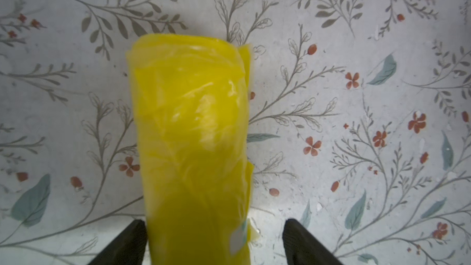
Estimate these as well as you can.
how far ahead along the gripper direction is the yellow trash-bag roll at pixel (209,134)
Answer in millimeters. Roughly 8 millimeters
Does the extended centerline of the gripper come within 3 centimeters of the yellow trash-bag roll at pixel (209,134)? No
